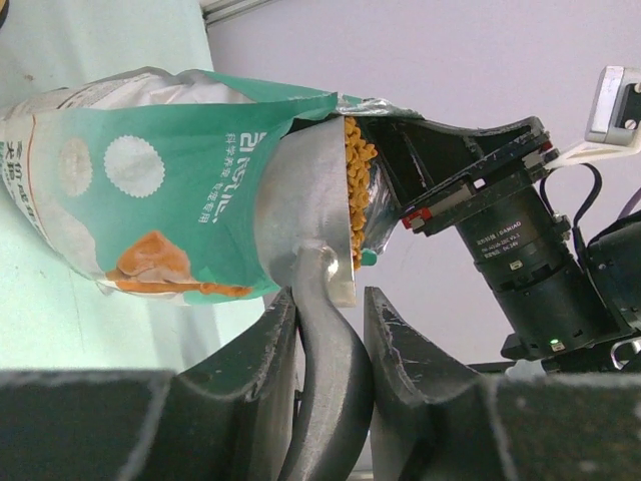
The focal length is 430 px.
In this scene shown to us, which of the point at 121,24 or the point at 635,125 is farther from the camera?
the point at 121,24

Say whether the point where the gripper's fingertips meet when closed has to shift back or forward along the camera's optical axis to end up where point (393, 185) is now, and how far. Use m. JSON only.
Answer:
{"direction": "forward", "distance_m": 0.154}

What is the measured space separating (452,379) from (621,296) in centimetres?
22.6

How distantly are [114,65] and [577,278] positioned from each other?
0.619 m

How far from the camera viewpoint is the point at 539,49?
2.522 feet

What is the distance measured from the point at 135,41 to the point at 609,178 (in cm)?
81.9

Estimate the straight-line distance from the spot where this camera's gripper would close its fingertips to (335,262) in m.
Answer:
0.012

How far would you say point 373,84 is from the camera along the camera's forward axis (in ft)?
2.828

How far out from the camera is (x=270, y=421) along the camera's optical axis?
7.5 cm

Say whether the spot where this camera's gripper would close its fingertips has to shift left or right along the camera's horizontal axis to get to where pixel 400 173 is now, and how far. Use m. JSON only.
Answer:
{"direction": "right", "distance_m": 0.052}

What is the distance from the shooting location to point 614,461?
0.095 ft

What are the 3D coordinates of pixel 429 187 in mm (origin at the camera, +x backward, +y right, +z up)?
(-293, 75, 36)

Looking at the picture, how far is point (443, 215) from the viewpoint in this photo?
27.2 cm

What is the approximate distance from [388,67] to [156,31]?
426 mm

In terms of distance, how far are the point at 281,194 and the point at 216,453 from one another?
12.0cm

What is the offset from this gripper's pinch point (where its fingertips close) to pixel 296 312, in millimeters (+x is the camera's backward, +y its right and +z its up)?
(27, -12, -1)

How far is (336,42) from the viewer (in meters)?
0.879

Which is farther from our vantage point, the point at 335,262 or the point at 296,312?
the point at 335,262

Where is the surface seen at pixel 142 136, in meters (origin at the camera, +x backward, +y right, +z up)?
(-0.287, -0.116, 0.068)

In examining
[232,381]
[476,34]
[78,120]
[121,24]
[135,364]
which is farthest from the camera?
[476,34]

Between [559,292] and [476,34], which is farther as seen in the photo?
[476,34]

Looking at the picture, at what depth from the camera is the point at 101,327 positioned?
495 millimetres

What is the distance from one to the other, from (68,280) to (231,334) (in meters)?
0.322

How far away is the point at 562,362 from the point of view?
0.896 ft

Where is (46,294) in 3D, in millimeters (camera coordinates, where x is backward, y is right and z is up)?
(-439, -273, -53)

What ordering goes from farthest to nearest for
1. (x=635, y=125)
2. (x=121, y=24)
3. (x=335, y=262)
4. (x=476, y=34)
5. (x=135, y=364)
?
(x=476, y=34), (x=121, y=24), (x=135, y=364), (x=635, y=125), (x=335, y=262)

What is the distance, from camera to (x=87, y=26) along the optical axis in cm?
56.9
